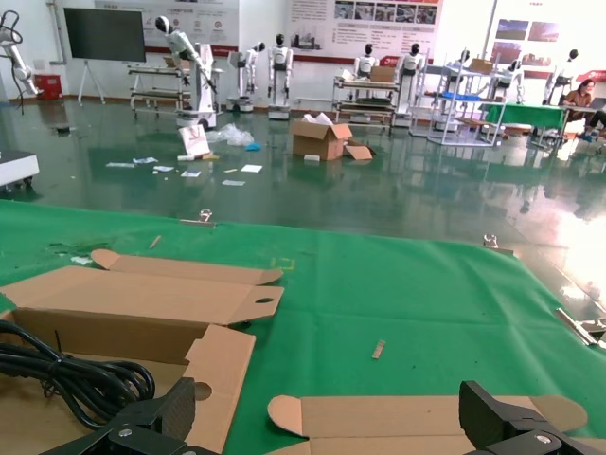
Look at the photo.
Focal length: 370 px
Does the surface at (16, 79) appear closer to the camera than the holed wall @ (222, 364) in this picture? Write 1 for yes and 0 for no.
0
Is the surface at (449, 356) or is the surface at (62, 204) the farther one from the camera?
The surface at (62, 204).
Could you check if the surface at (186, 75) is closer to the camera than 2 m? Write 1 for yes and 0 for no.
0
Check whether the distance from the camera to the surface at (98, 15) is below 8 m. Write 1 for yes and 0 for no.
1
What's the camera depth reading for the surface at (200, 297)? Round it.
0.5 m.
